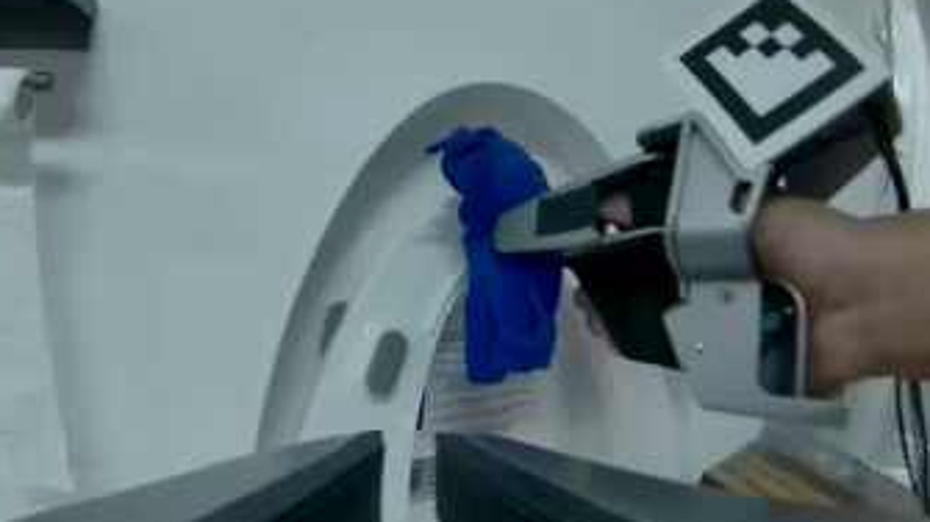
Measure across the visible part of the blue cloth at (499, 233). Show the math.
True size ≈ 13.8 cm
Endpoints: (481, 128), (523, 371)
Apparent size = √((523 - 481)² + (371 - 128)²) = 247 px
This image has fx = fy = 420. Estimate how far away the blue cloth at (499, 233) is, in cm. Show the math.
Distance = focal length · true size / apparent size = 420 · 13.8 / 247 = 23.5 cm
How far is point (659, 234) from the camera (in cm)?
15.6
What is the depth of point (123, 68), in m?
0.335
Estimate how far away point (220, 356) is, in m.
0.415
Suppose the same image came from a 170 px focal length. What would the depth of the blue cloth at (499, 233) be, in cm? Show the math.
Distance = focal length · true size / apparent size = 170 · 13.8 / 247 = 9.5 cm
